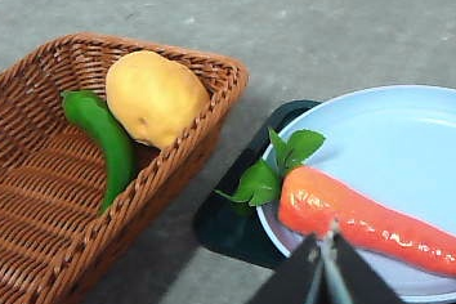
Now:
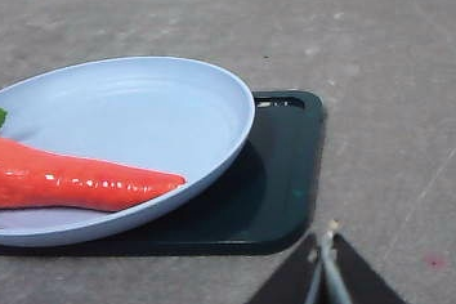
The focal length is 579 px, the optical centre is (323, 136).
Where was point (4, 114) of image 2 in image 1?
[323, 139]
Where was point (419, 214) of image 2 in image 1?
out of view
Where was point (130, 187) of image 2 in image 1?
[450, 257]
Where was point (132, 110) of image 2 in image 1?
[426, 143]
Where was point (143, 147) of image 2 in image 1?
[442, 193]
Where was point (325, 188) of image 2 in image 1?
out of view
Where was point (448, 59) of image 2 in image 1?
out of view
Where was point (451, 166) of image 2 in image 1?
out of view
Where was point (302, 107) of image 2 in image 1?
out of view
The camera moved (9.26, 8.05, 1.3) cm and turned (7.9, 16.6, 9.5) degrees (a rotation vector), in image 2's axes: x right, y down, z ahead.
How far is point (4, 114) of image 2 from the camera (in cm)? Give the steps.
Match in image 1: (323, 139)
Lens distortion: small
Corrected for the turn = (323, 139) rotated by (-7.9, -16.6, -9.5) degrees = (157, 236)
Disparity in x = 157 - 4 = 153 px
Pixels from centre = 157 - 323 = -166 px
Depth = (focal length * move right - pixels from centre * move ahead) / disparity = (579 * 9.26 - (-166) * 1.3) / 153 = (5361.54 - (-215.8)) / 153 = 5577.34 / 153 = 36.5 cm
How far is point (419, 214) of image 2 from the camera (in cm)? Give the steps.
Match in image 1: out of view, so can't triangulate
Depth ~ 31.7 cm
